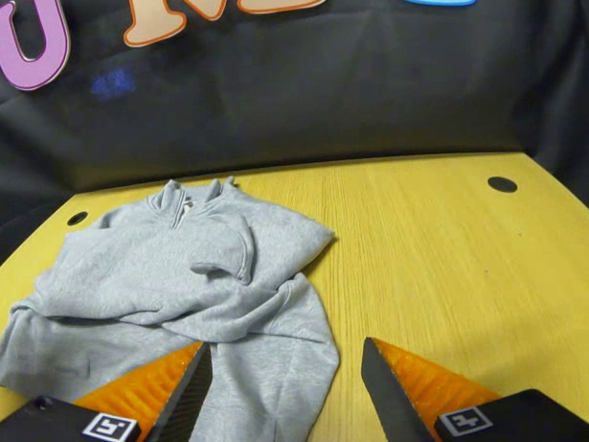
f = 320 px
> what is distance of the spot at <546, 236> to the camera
0.325 m
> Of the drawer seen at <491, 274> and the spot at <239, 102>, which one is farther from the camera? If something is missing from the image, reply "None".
None
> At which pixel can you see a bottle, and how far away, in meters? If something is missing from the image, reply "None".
None
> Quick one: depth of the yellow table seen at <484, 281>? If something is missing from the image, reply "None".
0.294 m
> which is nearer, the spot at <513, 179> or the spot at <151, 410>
the spot at <151, 410>
